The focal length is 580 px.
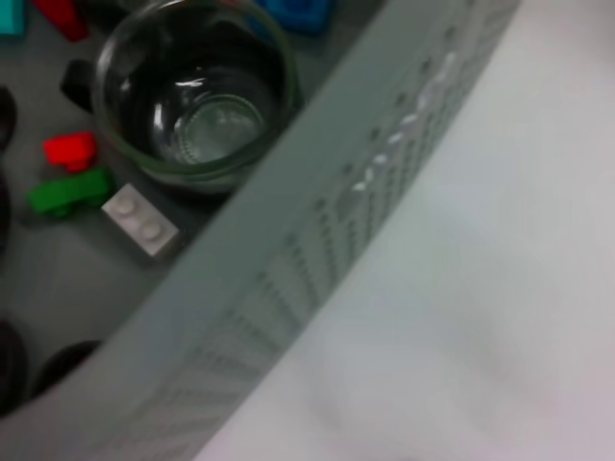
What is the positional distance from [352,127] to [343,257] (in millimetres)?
110

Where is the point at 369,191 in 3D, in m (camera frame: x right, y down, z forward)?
(0.019, -0.012, 0.163)

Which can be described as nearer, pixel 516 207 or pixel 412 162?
pixel 412 162

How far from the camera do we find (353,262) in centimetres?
22.7

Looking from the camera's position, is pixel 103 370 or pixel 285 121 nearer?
pixel 103 370

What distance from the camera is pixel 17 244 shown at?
256mm

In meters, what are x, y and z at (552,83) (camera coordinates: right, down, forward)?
(0.109, -0.066, 0.258)

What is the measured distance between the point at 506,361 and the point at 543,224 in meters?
0.059

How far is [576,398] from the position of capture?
8.77 inches

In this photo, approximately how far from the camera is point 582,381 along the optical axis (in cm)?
22.4

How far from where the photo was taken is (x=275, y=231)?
9.1cm

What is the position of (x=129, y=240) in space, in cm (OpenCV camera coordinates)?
(-7.4, 0.3, 25.3)

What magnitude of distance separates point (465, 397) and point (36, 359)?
0.565 ft

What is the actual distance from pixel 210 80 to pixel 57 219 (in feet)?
0.297

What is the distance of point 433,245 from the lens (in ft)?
0.794

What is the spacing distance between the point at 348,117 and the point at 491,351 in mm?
165

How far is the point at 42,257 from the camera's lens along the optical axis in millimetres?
254

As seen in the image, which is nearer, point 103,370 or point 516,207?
point 103,370

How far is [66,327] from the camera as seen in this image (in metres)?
0.245

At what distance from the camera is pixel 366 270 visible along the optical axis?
0.790 ft

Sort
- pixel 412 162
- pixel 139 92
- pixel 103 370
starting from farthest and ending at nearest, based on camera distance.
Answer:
pixel 139 92, pixel 412 162, pixel 103 370

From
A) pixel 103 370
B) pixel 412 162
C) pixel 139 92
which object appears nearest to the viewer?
pixel 103 370

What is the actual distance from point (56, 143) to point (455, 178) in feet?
0.563
